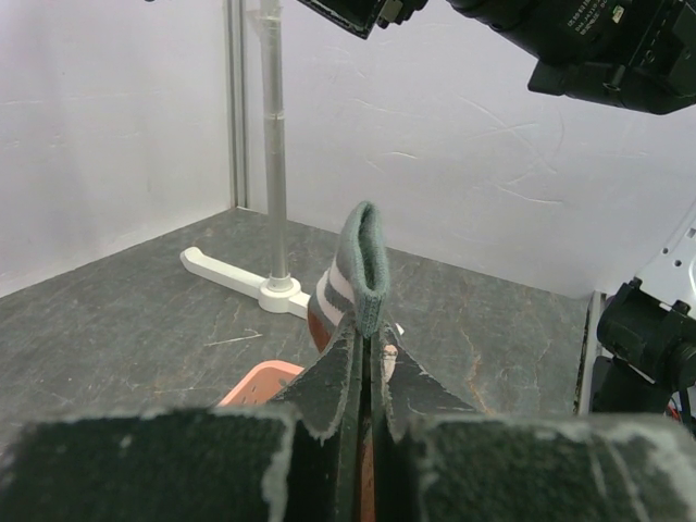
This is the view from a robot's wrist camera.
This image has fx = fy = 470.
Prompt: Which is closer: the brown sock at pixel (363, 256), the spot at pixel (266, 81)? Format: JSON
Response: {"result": "brown sock at pixel (363, 256)"}

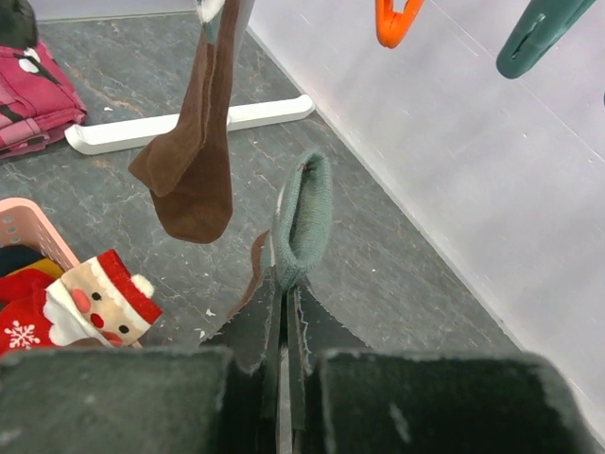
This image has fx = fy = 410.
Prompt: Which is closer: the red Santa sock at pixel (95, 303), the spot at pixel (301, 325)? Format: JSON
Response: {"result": "spot at pixel (301, 325)"}

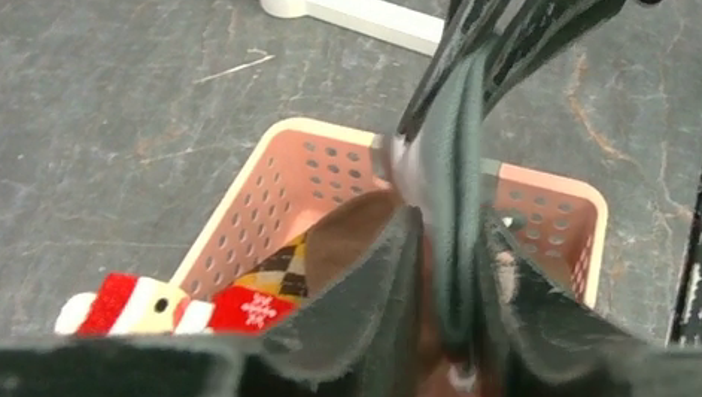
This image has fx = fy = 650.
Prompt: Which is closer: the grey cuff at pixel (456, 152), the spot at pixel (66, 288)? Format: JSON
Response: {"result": "grey cuff at pixel (456, 152)"}

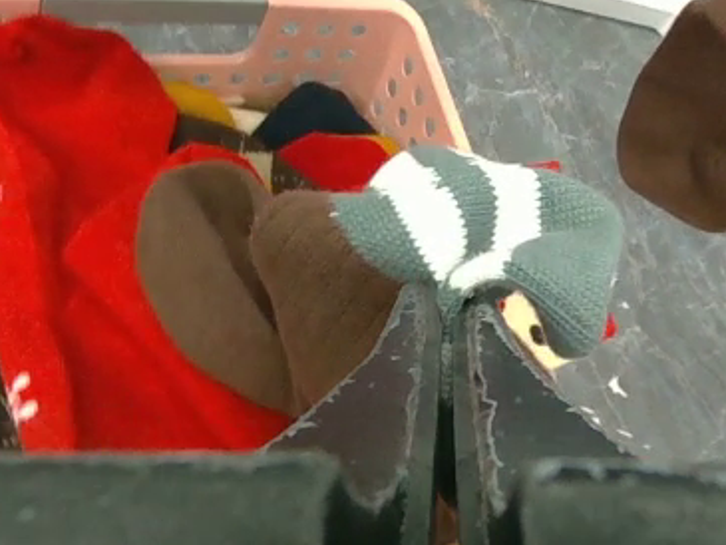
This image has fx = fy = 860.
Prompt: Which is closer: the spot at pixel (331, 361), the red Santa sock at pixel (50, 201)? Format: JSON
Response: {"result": "spot at pixel (331, 361)"}

